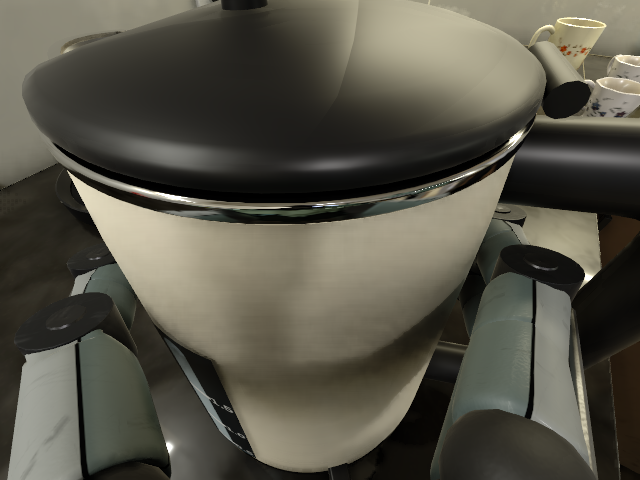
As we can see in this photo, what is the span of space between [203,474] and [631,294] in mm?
224

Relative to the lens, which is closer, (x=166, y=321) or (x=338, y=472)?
(x=166, y=321)

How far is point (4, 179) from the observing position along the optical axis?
0.35 m

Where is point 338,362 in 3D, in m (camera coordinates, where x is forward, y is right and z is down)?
(0.072, 0.005, 0.031)

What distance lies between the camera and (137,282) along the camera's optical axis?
66mm

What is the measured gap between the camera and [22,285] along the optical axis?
0.852 ft

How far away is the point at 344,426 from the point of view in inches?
4.27

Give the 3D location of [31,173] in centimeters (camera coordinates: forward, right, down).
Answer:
(37.1, -37.4, -8.6)

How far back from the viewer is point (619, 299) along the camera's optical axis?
0.311 feet

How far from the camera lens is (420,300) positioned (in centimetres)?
6.5

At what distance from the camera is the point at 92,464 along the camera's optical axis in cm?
4.4

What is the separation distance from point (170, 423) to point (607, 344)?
0.775 feet

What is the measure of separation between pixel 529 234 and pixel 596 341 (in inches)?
9.25

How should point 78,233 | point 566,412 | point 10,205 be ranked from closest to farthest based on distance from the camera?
point 566,412, point 78,233, point 10,205

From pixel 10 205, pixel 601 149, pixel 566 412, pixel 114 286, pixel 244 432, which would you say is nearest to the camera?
pixel 566 412

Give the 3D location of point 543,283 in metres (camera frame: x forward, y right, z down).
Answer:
(0.064, 0.050, 0.010)

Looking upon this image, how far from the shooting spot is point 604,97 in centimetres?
42.3

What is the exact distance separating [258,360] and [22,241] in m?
0.37

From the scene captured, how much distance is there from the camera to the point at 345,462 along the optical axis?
0.15 meters

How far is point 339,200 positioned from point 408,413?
20.5cm

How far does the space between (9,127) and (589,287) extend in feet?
1.78

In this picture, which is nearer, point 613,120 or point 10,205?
point 613,120

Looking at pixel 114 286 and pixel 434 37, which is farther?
pixel 114 286
